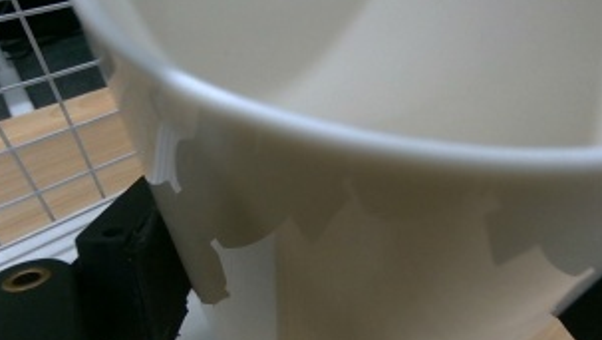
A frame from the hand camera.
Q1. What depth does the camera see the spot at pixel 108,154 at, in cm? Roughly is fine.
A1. It's about 28 cm away.

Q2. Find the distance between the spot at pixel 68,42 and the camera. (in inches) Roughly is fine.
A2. Maybe 77 in.

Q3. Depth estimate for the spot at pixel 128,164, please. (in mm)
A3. It's 272 mm away.

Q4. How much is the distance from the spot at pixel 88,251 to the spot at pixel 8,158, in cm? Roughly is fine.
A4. I get 26 cm.

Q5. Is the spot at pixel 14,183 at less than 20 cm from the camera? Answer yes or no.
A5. no

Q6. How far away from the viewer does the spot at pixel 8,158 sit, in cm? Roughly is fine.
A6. Close to 28 cm.

